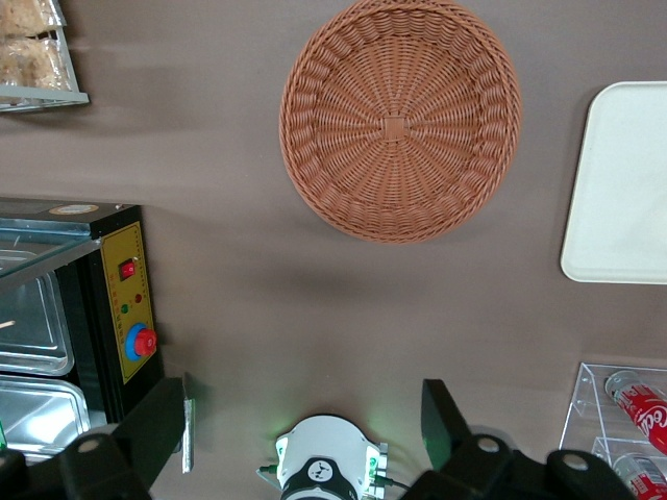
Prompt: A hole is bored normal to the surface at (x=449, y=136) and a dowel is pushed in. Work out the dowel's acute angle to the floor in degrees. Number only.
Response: 89

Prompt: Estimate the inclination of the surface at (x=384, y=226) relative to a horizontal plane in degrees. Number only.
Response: 52

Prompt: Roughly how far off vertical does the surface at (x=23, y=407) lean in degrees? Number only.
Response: 89

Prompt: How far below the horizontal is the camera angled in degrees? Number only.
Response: 70

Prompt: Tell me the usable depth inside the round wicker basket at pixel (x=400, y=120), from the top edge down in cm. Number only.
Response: 5

